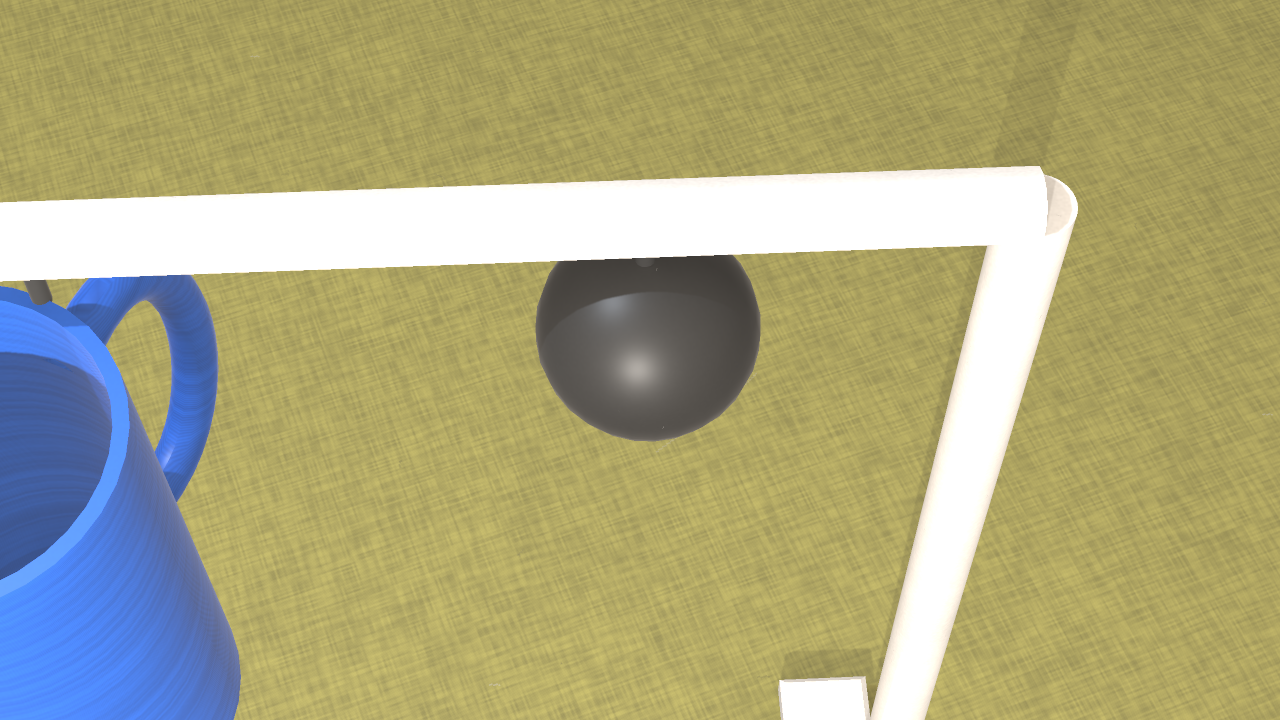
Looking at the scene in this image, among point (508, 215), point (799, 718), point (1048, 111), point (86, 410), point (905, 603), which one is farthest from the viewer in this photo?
point (1048, 111)

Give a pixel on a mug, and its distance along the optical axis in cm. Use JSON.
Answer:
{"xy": [132, 545], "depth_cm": 37.6}

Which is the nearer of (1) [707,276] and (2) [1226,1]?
(1) [707,276]

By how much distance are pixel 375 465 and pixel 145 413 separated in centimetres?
9.2

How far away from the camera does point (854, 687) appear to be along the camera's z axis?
0.727m

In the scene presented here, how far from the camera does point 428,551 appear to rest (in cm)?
76.8

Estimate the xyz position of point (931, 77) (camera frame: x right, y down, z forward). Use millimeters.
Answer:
(124, -120, 895)

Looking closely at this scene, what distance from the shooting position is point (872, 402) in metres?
0.805

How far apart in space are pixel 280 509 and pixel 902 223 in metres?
0.455

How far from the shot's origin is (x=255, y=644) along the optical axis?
2.450 feet

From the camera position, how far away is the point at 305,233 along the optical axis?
36.2cm

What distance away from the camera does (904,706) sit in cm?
53.9

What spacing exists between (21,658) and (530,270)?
0.480 metres

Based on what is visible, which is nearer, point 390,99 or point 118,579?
point 118,579

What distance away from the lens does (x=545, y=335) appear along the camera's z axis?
38.9 cm

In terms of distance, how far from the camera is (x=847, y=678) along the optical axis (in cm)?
73.0

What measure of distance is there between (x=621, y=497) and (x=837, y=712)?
0.118 m

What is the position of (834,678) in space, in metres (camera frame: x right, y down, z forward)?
(0.068, 0.111, 0.730)
